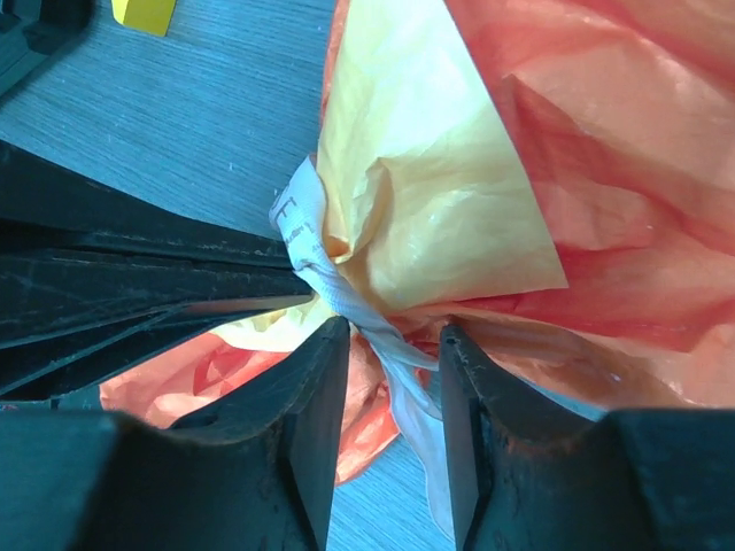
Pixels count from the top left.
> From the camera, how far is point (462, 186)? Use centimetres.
11.6
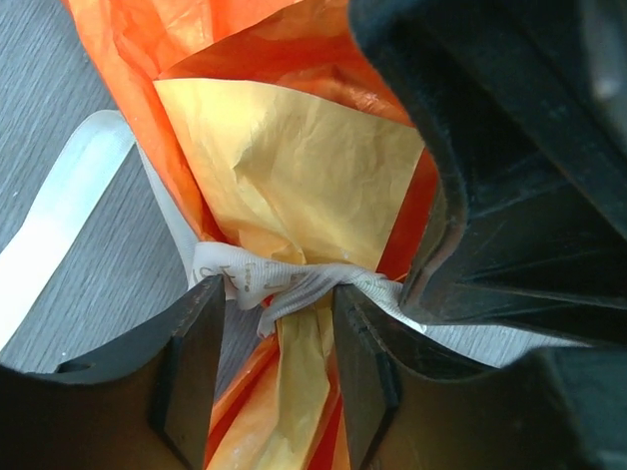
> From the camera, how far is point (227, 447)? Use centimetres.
15.1
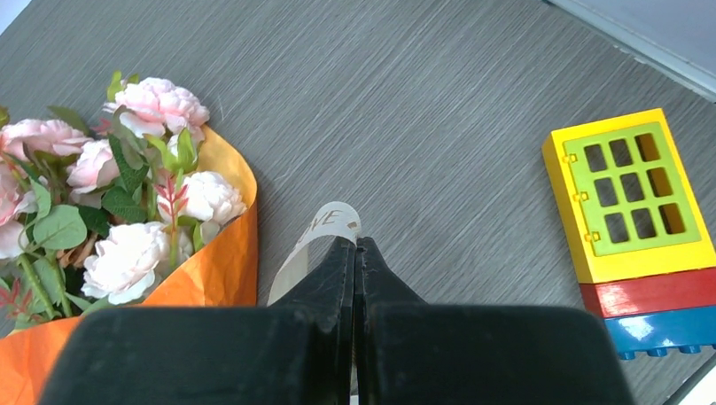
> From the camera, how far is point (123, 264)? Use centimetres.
25.3
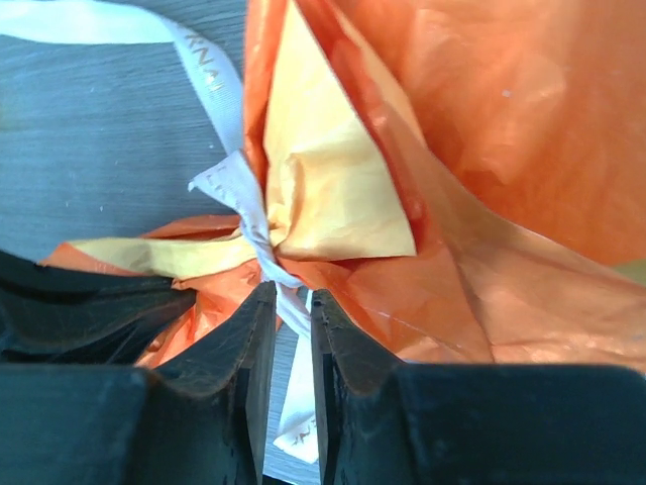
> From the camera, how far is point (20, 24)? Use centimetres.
28.7
